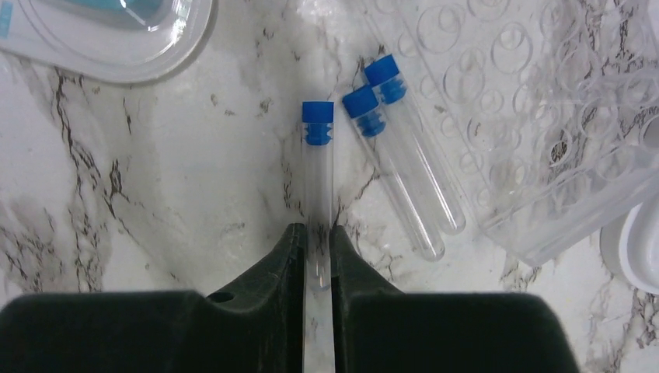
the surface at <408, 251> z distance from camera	161 mm.
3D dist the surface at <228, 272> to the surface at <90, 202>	65 mm.
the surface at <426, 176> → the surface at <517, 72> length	59 mm.
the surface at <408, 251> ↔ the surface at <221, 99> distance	108 mm.
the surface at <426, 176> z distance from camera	153 mm.
